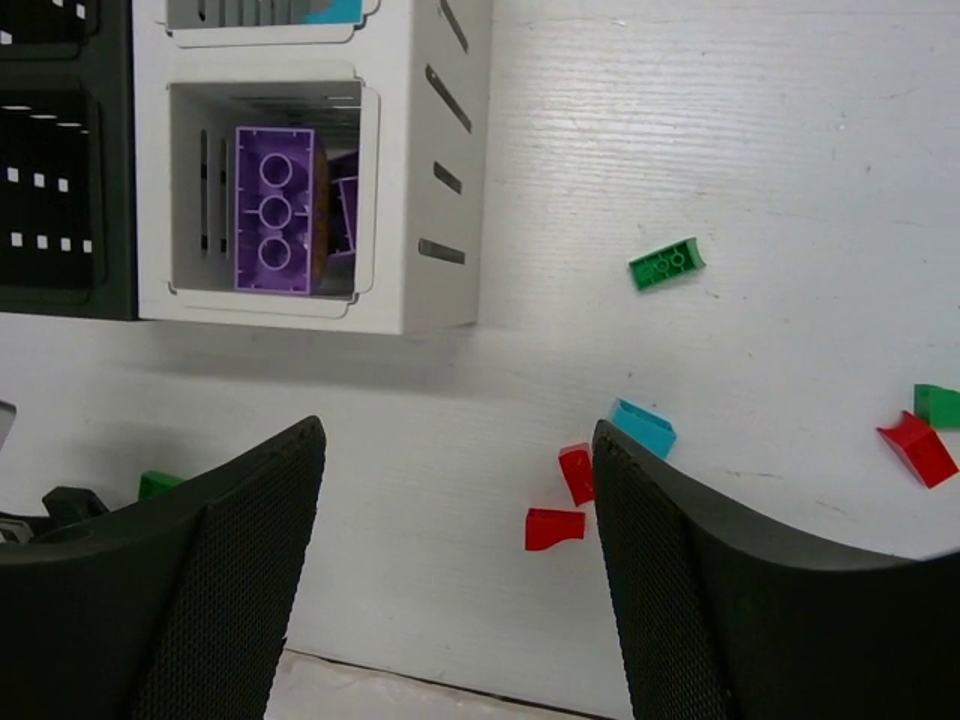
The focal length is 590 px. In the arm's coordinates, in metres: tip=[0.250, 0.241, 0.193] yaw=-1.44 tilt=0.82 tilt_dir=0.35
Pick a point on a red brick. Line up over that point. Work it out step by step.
Red brick: at (915, 447)
Where the gripper would land: (545, 371)
Error right in the image: about 0.178 m
Error up in the image: about -0.032 m
Image right, in the arm's axes = (cos(yaw), sin(yaw)) = (cos(-1.44), sin(-1.44)) = (0.130, -0.991)
Image up, in the arm's axes = (-sin(yaw), cos(yaw)) = (0.991, 0.130)
Move = error right * image right + error up * image up = 0.178 * (0.130, -0.991) + (-0.032) * (0.991, 0.130) = (-0.009, -0.181) m
New position = tip + move = (0.250, 0.241) + (-0.009, -0.181) = (0.241, 0.060) m
Distance to move = sqrt((-0.009)^2 + (-0.181)^2) = 0.181 m
Lined up to begin with (within 0.02 m)? 0.181 >= 0.02, so no
